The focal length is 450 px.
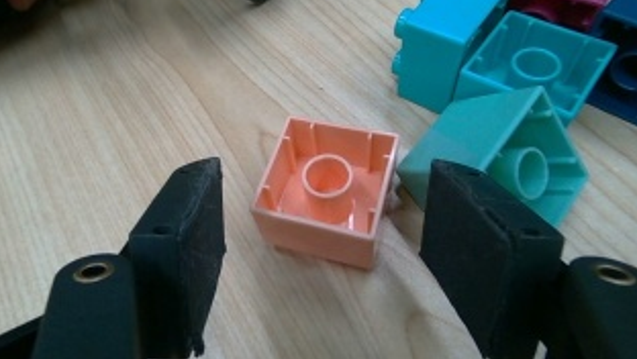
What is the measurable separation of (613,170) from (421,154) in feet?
0.21

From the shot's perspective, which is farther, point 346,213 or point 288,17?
point 288,17

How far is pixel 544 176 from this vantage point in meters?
0.11

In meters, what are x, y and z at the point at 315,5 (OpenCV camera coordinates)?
(-0.001, -0.074, 0.188)

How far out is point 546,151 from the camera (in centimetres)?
12.1

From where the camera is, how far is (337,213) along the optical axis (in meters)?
0.12

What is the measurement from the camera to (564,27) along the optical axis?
0.456 feet

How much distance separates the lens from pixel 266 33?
0.593 ft

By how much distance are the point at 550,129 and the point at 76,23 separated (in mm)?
198

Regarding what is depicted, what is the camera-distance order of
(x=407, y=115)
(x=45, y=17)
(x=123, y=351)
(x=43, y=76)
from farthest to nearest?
(x=45, y=17) → (x=43, y=76) → (x=407, y=115) → (x=123, y=351)

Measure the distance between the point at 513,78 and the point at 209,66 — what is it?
0.358 ft

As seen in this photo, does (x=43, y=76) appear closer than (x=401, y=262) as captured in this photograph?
No

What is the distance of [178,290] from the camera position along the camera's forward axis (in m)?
0.07

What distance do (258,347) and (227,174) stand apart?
5.7 centimetres

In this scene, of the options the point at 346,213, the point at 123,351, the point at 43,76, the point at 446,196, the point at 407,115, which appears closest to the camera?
the point at 123,351

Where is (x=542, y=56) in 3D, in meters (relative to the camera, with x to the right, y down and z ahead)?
(0.065, -0.036, 0.133)

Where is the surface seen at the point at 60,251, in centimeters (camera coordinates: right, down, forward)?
(-8.2, 2.3, 13.5)

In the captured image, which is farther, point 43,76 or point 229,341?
point 43,76

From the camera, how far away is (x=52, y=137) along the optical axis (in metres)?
0.16

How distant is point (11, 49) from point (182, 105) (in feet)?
0.32

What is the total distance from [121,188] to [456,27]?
0.12 meters

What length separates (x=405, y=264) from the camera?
0.409 feet

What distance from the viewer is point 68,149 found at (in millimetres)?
157
